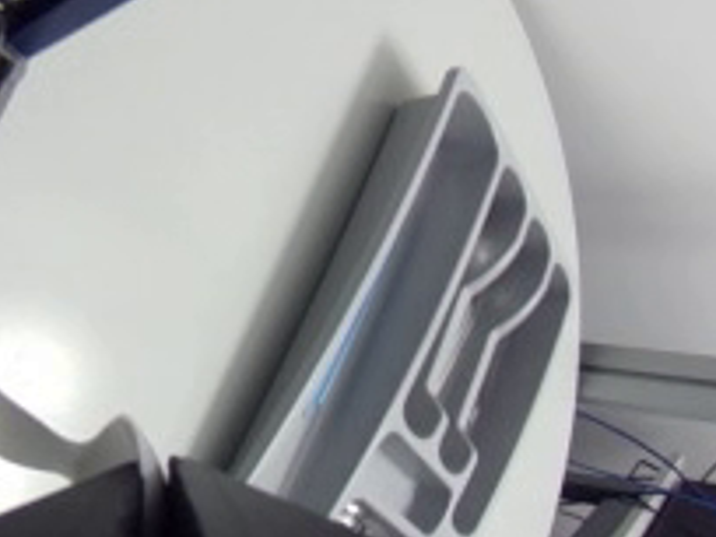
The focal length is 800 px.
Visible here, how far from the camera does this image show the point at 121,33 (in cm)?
39.5

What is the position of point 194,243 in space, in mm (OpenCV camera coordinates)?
(-92, -14, 442)

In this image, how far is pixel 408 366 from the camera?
536 mm

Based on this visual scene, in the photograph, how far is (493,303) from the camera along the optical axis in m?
0.694

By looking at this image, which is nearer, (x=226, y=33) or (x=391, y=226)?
(x=226, y=33)

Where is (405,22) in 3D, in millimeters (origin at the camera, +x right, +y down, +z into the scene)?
(43, -191, 608)

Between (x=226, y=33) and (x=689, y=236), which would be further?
(x=689, y=236)

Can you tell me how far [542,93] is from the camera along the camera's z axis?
0.819 m

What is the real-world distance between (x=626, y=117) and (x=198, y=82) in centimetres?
59.5

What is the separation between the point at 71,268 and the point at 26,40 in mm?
175

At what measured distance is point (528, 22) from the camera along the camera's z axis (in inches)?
31.83

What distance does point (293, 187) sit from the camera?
0.506m

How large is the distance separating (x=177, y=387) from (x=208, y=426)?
0.116 ft

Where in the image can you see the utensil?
(26, 433)

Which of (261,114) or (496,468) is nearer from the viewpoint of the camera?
(261,114)

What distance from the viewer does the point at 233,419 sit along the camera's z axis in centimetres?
47.1

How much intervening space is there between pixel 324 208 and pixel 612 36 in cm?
43.1

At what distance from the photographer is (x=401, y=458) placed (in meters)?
0.575
